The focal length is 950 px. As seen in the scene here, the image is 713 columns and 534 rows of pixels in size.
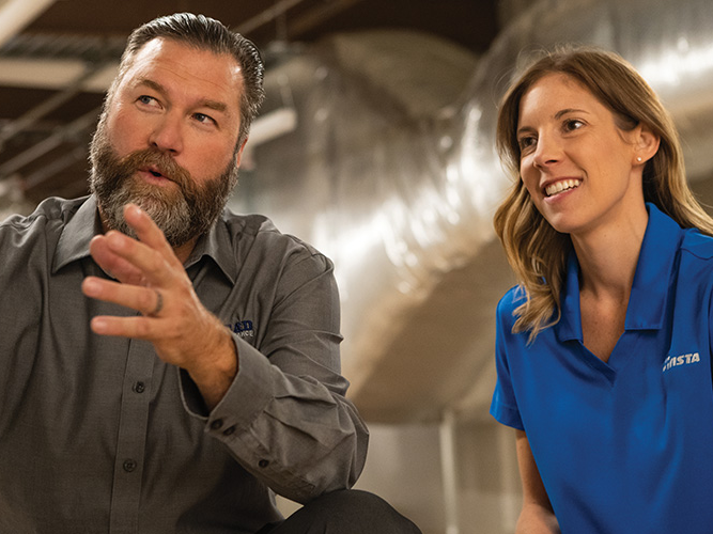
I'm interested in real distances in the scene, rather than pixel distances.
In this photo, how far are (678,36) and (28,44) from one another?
9.94 ft

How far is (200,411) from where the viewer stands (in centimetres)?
99

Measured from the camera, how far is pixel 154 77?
131cm

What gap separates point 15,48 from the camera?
4.48 m

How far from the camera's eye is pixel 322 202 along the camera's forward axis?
4497 millimetres

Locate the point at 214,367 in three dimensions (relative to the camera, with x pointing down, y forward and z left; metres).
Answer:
(0.10, 0.95, 0.14)

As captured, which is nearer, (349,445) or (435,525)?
(349,445)

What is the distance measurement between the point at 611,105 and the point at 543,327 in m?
0.35

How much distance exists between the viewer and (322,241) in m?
4.47

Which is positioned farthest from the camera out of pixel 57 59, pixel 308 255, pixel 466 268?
pixel 57 59

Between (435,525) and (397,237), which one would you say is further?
(435,525)

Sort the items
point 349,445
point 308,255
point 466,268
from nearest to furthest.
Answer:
1. point 349,445
2. point 308,255
3. point 466,268

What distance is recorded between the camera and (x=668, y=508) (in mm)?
1299

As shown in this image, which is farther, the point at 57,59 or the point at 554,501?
the point at 57,59

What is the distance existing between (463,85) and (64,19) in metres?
1.82

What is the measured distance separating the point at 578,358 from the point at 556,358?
37 mm

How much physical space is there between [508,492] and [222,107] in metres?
3.74

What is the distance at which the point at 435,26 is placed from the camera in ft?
15.2

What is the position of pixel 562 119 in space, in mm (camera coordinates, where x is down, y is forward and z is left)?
(-221, 1427, -307)

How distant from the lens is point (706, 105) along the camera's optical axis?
2.73 m

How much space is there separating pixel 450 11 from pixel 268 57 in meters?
0.92

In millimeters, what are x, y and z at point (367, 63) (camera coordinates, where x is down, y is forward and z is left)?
(-916, 4269, -48)

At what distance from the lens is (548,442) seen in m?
1.43
